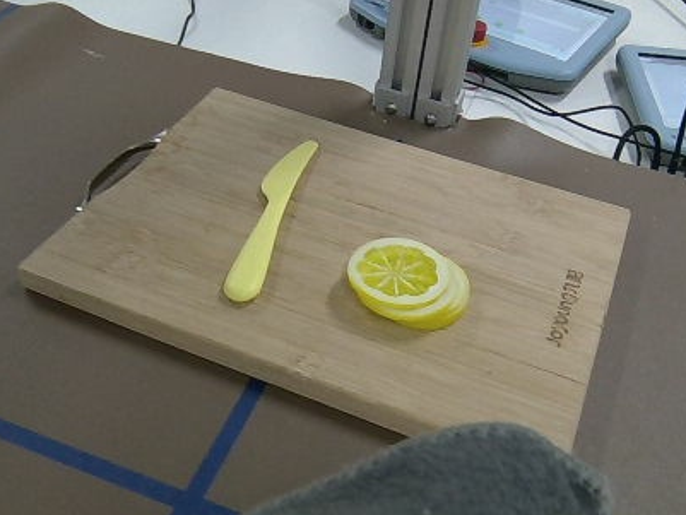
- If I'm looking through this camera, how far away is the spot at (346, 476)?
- ~16.8 centimetres
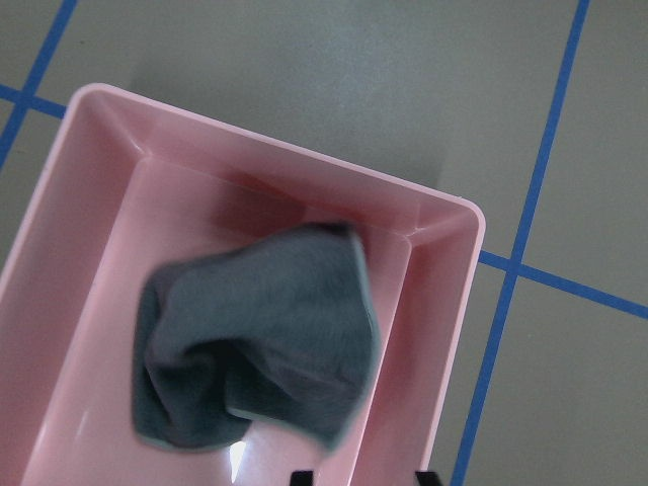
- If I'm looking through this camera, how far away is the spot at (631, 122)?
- ~41.3 centimetres
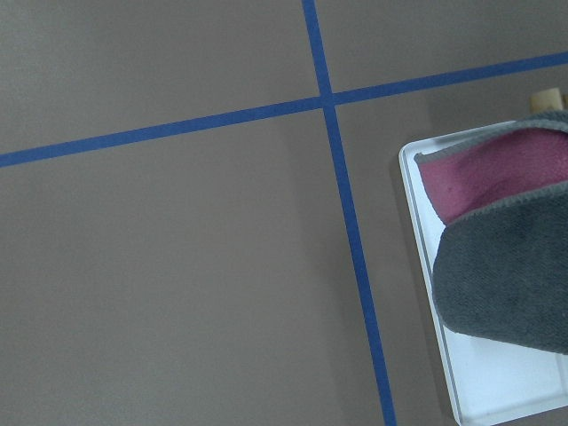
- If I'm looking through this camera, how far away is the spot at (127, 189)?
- ~32.6 centimetres
